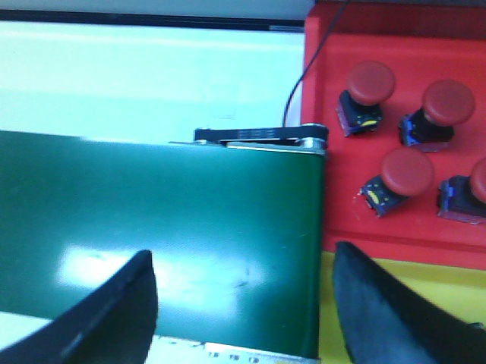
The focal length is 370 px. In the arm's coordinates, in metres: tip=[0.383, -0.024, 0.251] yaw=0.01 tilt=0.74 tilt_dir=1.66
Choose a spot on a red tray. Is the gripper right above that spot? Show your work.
Red tray: at (429, 45)
Where the gripper would land: (266, 302)
Error right in the image ≈ 0.177 m
Error up in the image ≈ 0.252 m
Image right, in the arm's axes = (cos(yaw), sin(yaw)) = (cos(0.01), sin(0.01)) = (1.000, 0.010)
Image up, in the arm's axes = (-sin(yaw), cos(yaw)) = (-0.010, 1.000)
Move = error right × image right + error up × image up = 0.177 × (1.000, 0.010) + 0.252 × (-0.010, 1.000) = (0.174, 0.254) m
Target = tip + move = (0.383, -0.024) + (0.174, 0.254) = (0.557, 0.230) m
Distance to move = √(0.174² + 0.254²) = 0.308 m
Lined up (within 0.02 m)? 0.308 ≥ 0.02, so no
